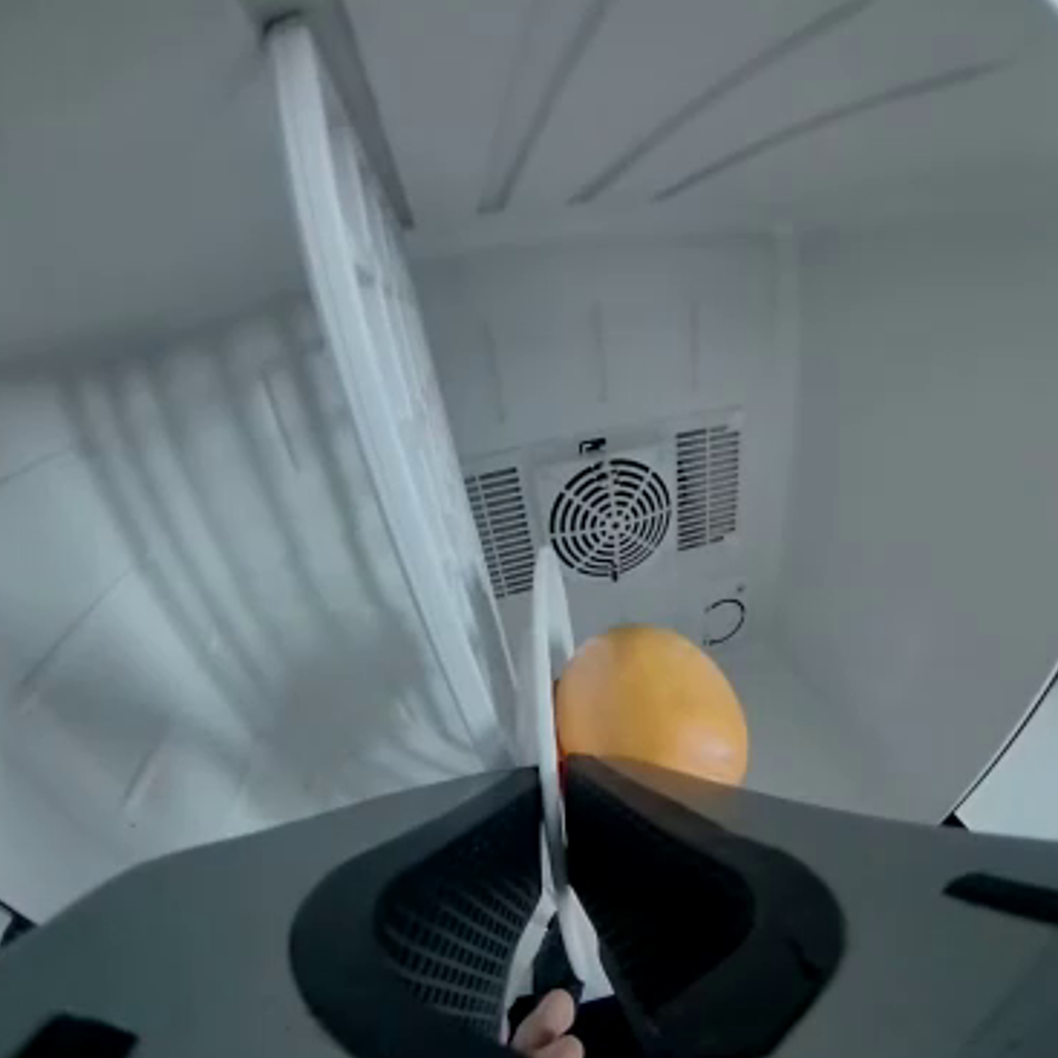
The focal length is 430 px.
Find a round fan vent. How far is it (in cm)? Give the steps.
Pixel: (609, 520)
Opposite edges: (552, 518), (667, 518)
Span in pixels = 667 - 552 = 115 px
Actual span ≈ 7.4 cm
Distance = focal length · actual span / span in pixels = 430 · 7.4 / 115 = 27.7 cm
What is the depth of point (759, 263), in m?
0.21
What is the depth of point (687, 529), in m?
0.29
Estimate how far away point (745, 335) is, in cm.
23.3
